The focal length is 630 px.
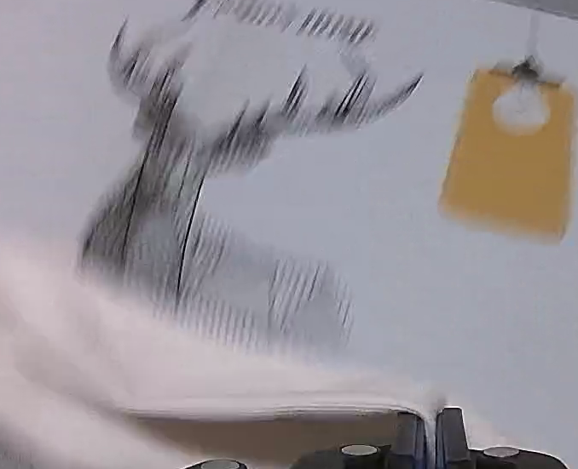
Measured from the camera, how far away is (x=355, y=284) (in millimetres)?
261

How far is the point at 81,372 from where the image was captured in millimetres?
245

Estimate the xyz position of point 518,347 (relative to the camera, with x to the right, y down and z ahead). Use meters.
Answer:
(0.090, 0.045, 0.237)

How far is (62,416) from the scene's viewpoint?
234mm

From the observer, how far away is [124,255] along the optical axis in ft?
0.91

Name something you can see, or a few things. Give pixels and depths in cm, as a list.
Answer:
- sheet (566, 297): 24.8 cm

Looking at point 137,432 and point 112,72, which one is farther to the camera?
point 112,72

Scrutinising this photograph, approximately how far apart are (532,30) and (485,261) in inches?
7.36

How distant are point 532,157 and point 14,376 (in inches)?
10.27

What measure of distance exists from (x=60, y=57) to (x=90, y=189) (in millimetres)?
126

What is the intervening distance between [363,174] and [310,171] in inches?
0.98

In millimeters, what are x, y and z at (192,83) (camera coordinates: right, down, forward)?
(-56, -83, 346)

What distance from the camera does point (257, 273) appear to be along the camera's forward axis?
10.54 inches

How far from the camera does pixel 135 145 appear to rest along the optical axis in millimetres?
320

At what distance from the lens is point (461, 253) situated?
267 mm

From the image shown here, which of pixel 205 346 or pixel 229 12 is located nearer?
pixel 205 346

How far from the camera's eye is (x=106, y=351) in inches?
9.85

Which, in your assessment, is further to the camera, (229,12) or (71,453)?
(229,12)
